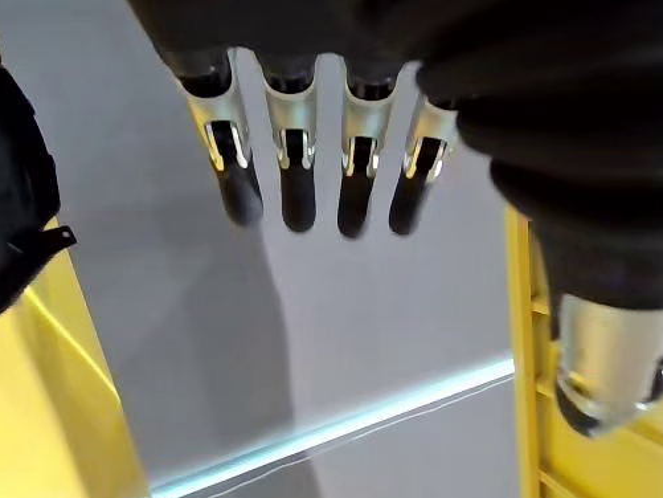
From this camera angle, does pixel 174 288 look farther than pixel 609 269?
Yes

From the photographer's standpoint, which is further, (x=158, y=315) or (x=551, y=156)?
(x=158, y=315)

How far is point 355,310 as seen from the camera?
34.04 inches

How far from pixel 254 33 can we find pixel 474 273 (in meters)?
0.954

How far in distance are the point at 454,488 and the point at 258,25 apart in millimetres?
1177

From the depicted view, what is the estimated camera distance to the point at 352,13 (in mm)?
67

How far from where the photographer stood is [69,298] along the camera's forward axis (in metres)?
0.417

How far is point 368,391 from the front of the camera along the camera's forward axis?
89.4cm

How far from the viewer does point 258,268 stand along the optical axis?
2.586 feet

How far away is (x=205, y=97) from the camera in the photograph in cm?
10.6

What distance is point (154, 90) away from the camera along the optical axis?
0.706 meters

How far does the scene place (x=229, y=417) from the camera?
0.791 m

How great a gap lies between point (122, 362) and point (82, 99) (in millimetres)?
439

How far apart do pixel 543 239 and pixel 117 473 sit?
19.08 inches

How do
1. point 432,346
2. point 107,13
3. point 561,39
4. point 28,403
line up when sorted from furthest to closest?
point 432,346, point 107,13, point 28,403, point 561,39

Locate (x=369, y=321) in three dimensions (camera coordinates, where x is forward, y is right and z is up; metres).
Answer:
(0.880, 0.083, -0.157)

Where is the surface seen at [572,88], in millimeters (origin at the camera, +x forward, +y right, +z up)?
(59, 32, 21)

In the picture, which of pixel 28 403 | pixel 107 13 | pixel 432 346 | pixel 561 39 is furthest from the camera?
pixel 432 346

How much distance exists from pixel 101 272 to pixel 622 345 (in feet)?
2.500

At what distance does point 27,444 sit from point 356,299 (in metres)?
0.649

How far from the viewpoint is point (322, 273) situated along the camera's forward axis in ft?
2.732

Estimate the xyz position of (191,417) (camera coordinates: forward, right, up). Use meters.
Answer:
(0.766, -0.270, -0.326)

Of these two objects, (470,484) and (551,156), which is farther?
(470,484)
